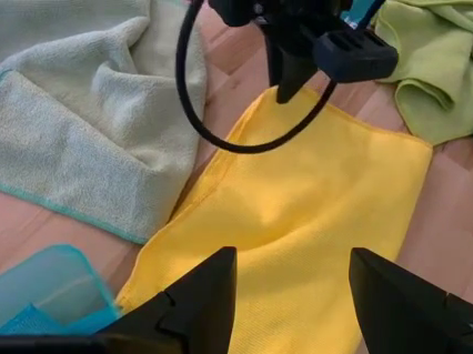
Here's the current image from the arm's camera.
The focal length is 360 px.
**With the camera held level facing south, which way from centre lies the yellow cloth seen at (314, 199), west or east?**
West.

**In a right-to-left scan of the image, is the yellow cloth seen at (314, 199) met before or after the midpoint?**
Before.

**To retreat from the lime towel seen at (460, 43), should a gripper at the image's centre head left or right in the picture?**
Left.

